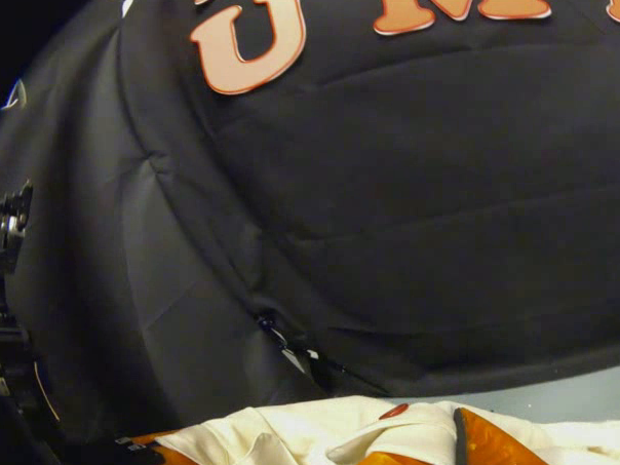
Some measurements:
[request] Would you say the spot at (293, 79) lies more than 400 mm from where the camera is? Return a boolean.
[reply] true
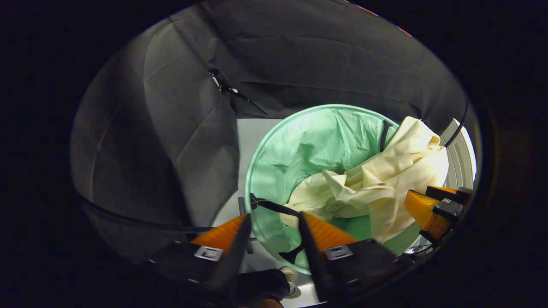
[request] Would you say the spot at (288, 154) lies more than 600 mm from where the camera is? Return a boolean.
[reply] false
